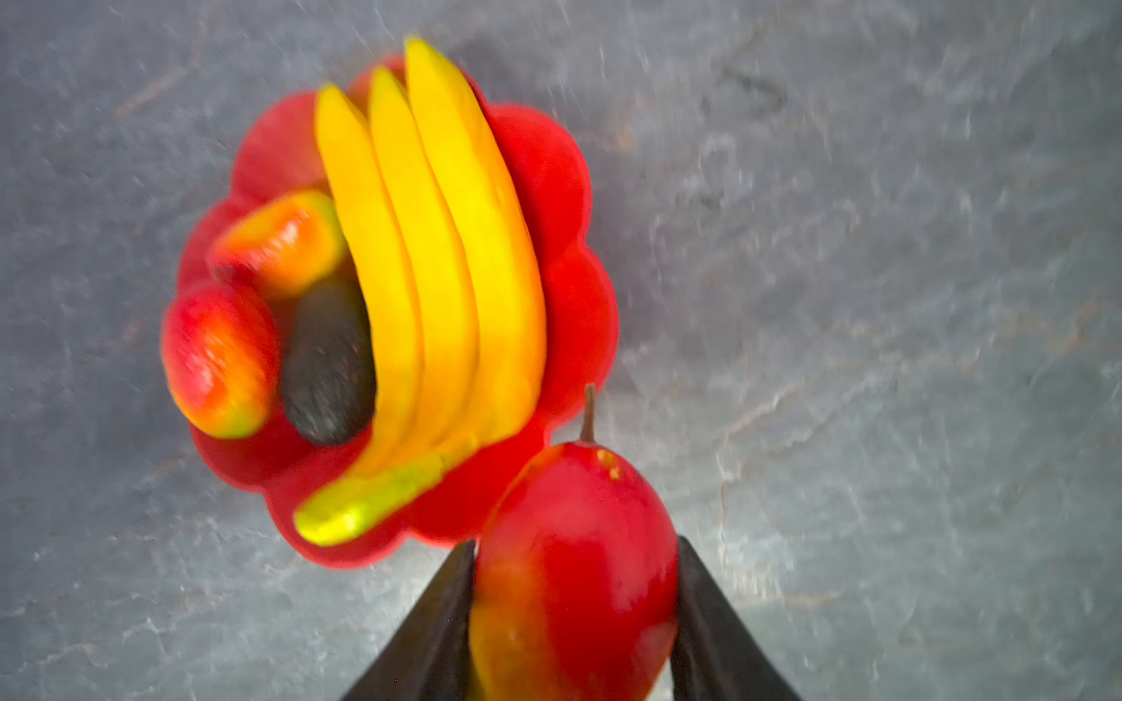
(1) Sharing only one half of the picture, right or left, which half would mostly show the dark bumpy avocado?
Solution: Left.
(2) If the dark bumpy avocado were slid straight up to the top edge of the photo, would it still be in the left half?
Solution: Yes.
